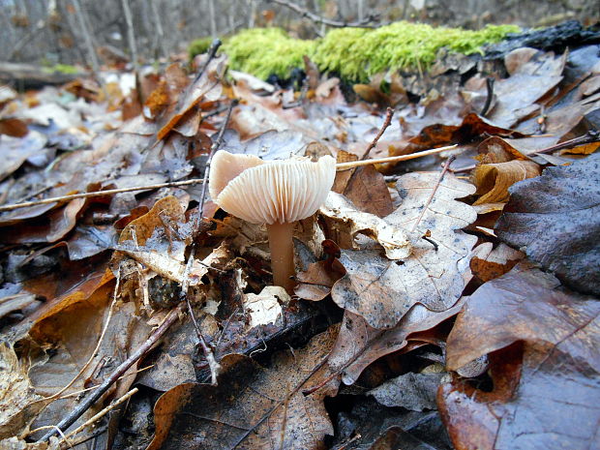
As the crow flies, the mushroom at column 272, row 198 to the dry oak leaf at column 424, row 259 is 6.4 cm.
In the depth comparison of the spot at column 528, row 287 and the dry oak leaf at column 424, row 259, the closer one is the spot at column 528, row 287.
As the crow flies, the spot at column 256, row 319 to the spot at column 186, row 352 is 3.0 cm.
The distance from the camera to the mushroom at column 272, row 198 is 17.5 cm.
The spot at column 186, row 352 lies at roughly 17.8 cm from the camera.
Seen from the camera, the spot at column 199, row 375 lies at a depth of 16.8 cm.
